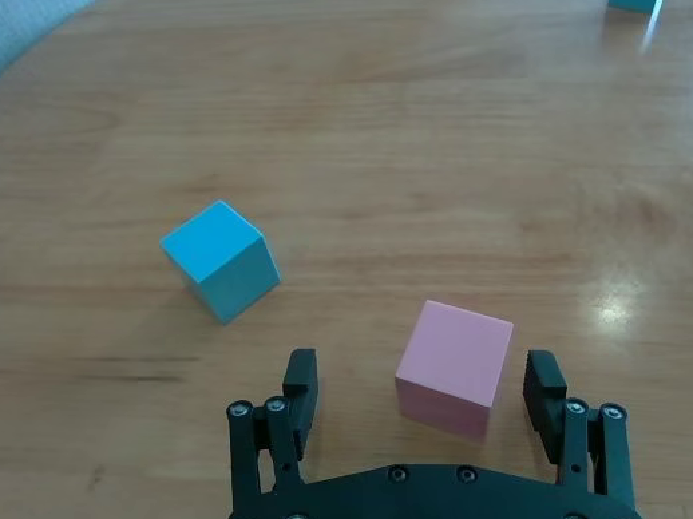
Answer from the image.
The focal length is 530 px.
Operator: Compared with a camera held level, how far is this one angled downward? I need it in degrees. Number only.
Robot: 51
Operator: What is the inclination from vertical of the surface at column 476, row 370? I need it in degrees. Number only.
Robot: 89
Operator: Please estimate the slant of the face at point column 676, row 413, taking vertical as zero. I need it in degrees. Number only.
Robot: 90
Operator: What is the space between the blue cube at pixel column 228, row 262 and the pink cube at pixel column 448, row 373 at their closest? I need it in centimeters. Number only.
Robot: 6.9
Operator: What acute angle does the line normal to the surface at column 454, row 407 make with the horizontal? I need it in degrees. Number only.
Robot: 0
